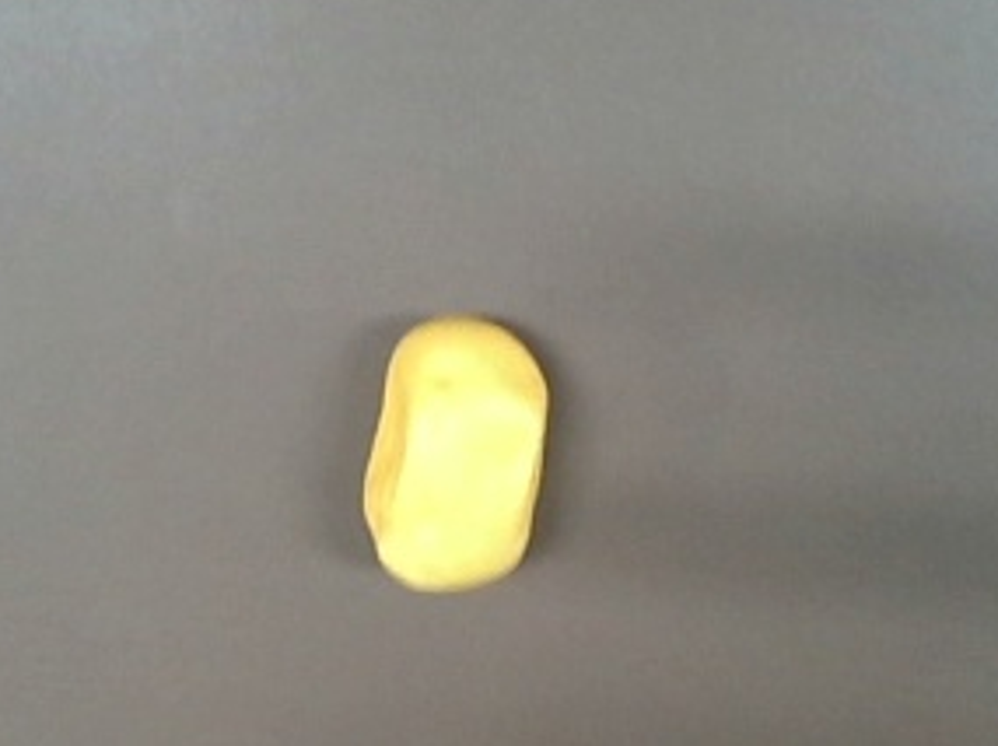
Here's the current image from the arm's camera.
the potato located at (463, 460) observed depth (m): 0.417
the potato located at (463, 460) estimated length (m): 0.089
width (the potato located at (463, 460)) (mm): 55
